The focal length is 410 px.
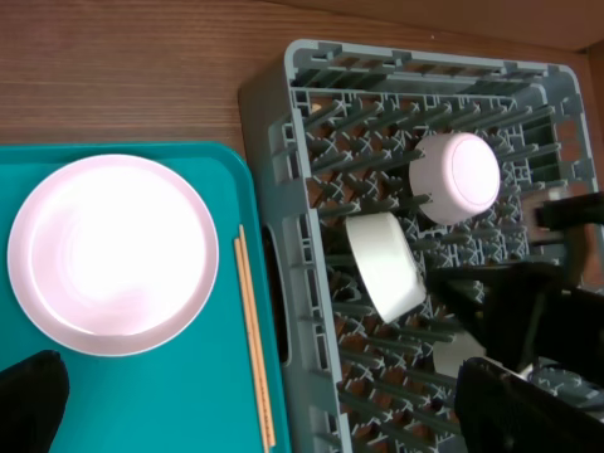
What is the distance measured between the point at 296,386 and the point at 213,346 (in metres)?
0.096

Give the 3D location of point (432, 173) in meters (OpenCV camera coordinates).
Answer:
(0.151, -0.062, 0.494)

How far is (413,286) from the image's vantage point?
418 millimetres

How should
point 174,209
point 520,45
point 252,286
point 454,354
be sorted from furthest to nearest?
point 520,45 > point 454,354 > point 252,286 > point 174,209

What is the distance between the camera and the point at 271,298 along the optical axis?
0.449 meters

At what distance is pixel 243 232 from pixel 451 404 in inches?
13.50

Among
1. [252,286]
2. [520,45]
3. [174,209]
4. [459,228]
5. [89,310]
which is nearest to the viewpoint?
[89,310]

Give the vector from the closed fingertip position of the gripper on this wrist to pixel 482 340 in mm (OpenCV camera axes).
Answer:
(149, 55, 236)

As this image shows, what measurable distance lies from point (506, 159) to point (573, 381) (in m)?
0.335

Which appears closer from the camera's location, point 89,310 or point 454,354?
point 89,310

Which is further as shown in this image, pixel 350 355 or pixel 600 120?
pixel 600 120

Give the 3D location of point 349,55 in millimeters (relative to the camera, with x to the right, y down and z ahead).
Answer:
(49, -180, 438)

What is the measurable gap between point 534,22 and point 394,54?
0.361 metres

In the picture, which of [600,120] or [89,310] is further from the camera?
[600,120]

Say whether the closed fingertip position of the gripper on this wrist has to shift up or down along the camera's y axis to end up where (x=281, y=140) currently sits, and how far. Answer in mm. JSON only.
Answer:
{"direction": "up", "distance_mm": 119}

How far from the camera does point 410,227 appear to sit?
0.540 meters

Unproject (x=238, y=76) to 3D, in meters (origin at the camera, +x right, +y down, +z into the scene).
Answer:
(-0.075, -0.176, 0.472)

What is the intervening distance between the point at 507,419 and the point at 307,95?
0.454 m

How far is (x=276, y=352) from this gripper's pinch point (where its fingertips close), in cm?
35.9

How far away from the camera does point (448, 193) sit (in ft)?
1.603

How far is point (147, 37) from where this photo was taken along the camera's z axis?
42.3cm

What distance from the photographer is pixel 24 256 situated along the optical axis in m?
0.334

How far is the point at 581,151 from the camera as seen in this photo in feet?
2.092

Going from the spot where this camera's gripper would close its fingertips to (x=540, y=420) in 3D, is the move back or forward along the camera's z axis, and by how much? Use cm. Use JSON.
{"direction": "back", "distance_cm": 2.3}

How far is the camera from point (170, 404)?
39.0cm

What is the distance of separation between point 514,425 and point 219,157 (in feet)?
1.311

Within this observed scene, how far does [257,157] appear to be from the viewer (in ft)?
1.453
